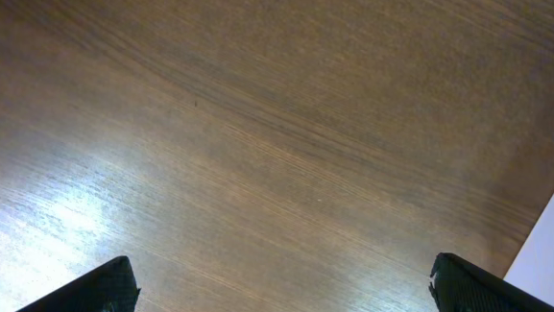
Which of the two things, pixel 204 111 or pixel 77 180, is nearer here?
pixel 204 111

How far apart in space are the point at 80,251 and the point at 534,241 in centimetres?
48.2

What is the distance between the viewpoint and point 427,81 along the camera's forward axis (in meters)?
0.28

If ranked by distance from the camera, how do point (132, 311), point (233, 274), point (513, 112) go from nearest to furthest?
point (132, 311) → point (513, 112) → point (233, 274)

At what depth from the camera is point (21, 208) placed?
1.180 ft

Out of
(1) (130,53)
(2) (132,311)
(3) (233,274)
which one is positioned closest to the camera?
(2) (132,311)

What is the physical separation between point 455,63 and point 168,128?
11.13 inches

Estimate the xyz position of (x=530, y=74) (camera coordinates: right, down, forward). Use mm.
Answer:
(228, -73, 271)

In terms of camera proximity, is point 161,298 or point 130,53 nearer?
point 130,53

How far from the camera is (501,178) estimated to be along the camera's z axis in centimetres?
28.7

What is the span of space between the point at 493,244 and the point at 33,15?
51.5cm

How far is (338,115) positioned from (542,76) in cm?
18.5

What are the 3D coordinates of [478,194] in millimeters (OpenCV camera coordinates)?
(195, 37, 293)

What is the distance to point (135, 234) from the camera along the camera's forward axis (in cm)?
34.6

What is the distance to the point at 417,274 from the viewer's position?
0.31 meters

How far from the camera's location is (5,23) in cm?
32.9

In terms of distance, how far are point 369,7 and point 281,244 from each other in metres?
0.24

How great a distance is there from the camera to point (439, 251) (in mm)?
306

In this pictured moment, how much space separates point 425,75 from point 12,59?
41.6 cm

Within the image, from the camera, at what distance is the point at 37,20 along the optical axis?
1.062 feet

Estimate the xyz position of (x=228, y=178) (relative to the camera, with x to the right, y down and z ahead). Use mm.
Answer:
(-49, 23, 323)

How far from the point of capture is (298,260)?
327 millimetres

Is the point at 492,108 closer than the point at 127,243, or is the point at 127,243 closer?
the point at 492,108
